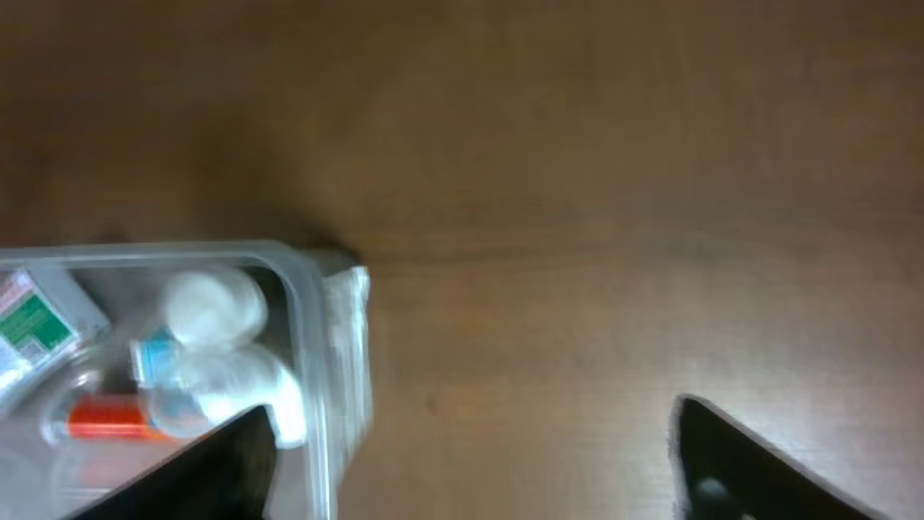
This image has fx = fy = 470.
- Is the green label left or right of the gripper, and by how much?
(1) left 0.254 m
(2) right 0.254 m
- 1
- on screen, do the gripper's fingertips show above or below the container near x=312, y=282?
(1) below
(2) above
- 1
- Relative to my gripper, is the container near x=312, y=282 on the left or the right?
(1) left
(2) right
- 1
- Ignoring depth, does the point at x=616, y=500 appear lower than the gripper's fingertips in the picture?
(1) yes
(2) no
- 1
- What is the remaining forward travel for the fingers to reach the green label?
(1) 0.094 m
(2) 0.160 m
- 2
